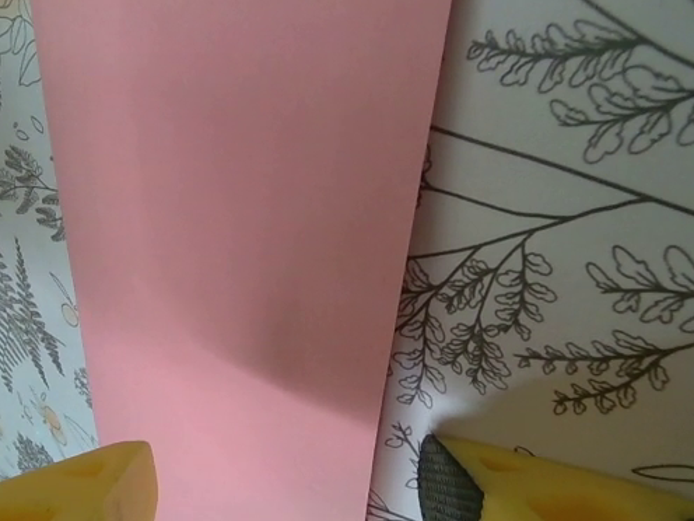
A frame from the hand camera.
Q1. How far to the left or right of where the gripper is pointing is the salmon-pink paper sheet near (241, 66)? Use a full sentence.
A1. The sideways correction needed to align the end effector with the salmon-pink paper sheet near (241, 66) is 8 mm to the left.

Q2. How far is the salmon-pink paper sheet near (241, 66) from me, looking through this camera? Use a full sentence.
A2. From where the picture was taken, the salmon-pink paper sheet near (241, 66) is about 88 mm away.

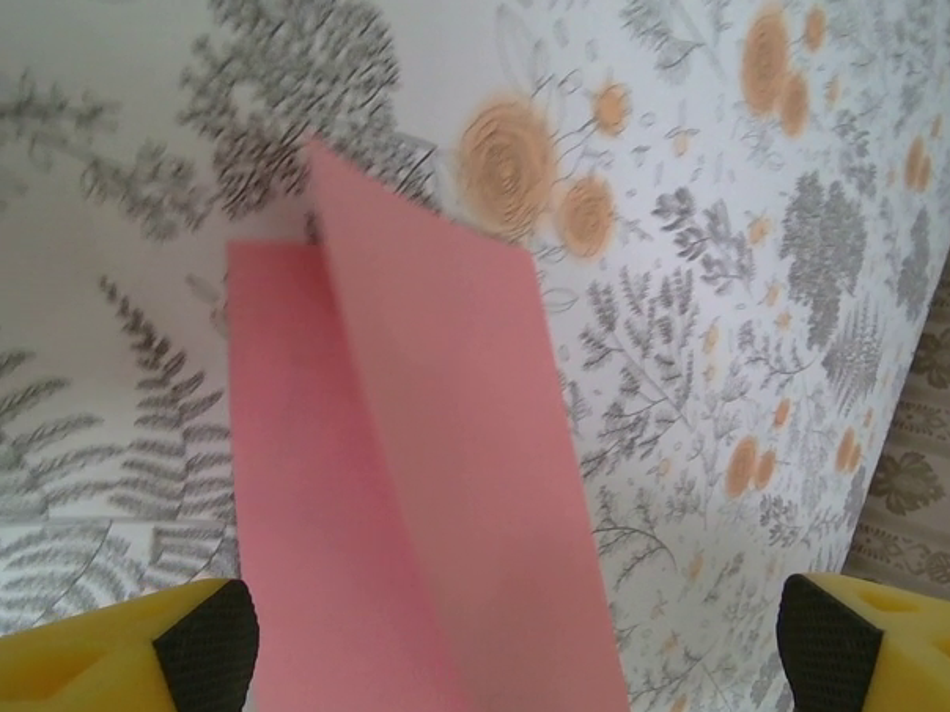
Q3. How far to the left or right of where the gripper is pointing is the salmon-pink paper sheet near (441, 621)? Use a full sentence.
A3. The sideways correction needed to align the end effector with the salmon-pink paper sheet near (441, 621) is 21 mm to the left.

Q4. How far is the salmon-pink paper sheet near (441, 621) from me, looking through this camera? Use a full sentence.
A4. From where the picture was taken, the salmon-pink paper sheet near (441, 621) is about 187 mm away.

